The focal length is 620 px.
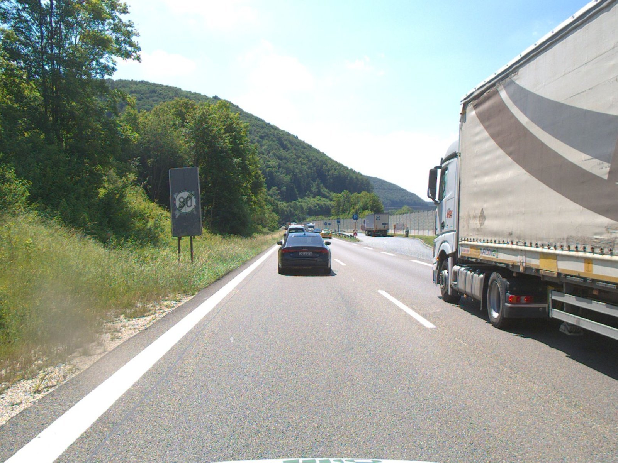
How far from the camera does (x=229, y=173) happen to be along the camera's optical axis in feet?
217

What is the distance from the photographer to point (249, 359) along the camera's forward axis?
7.40 metres

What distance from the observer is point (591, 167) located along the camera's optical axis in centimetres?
712

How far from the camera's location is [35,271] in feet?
44.1

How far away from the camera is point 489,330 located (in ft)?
32.3

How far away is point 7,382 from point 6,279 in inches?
273

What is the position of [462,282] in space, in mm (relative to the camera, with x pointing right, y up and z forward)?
(3080, -980, 12599)

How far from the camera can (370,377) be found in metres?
6.49

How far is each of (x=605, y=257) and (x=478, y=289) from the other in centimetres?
468

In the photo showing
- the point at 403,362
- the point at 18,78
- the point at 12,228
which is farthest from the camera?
the point at 18,78

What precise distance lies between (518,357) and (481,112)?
4986 millimetres

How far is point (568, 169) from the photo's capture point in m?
7.74

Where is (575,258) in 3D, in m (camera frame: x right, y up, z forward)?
(3.16, -0.31, 7.44)

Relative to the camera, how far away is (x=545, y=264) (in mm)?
8503

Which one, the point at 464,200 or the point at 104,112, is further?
the point at 104,112

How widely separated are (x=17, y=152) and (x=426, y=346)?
19208mm

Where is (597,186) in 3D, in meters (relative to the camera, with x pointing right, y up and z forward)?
(3.23, 0.47, 7.03)

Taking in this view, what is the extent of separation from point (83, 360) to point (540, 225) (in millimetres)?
6182

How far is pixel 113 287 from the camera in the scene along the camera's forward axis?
15564 millimetres

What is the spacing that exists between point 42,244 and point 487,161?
11746 millimetres

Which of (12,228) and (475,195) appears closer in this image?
(475,195)

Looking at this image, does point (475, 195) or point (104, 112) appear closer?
point (475, 195)

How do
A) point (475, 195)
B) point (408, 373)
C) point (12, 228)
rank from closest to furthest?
point (408, 373), point (475, 195), point (12, 228)
